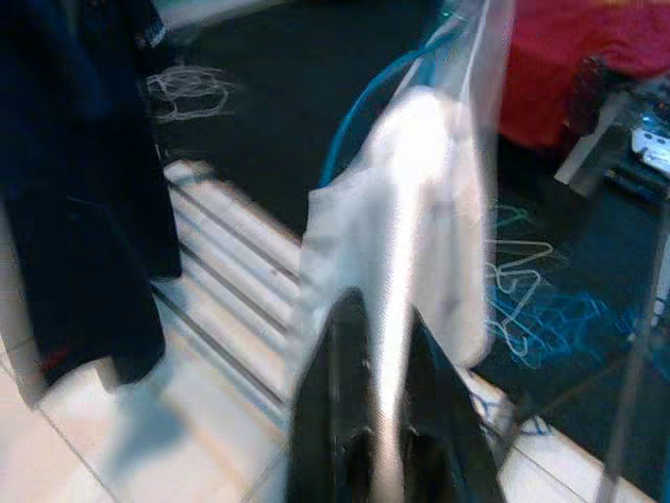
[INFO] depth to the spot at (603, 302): 105.6 cm
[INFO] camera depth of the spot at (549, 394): 89.4 cm
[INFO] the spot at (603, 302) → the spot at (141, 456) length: 109.6 cm
